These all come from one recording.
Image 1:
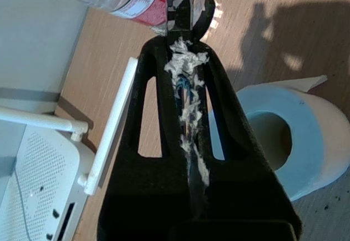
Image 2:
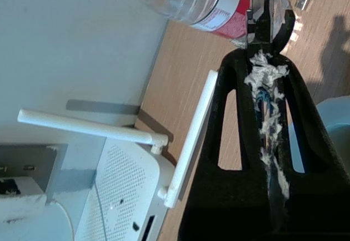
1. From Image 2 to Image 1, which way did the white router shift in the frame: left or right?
Left
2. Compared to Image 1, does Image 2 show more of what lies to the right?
No
